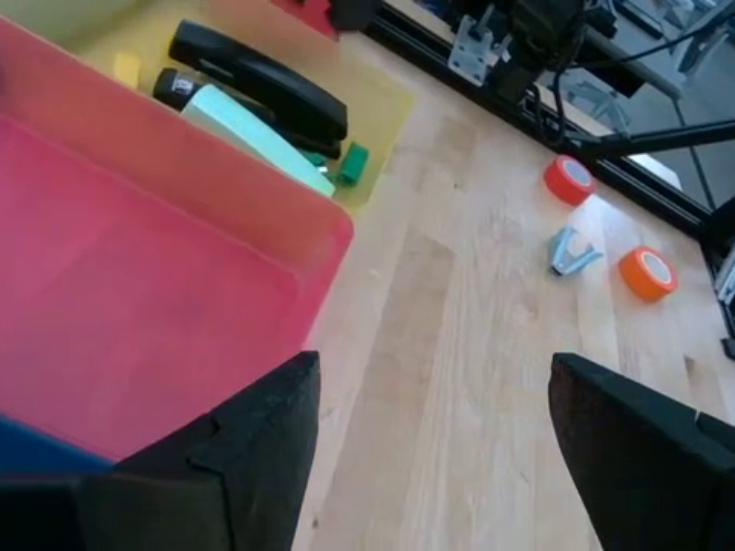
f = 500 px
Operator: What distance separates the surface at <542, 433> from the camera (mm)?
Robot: 367 millimeters.
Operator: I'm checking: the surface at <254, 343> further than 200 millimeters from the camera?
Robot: Yes.
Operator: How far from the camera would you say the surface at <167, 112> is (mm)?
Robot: 296 millimeters.
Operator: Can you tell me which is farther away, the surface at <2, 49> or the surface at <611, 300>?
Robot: The surface at <611, 300>.
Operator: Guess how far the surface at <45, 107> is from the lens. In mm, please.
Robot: 317 millimeters.
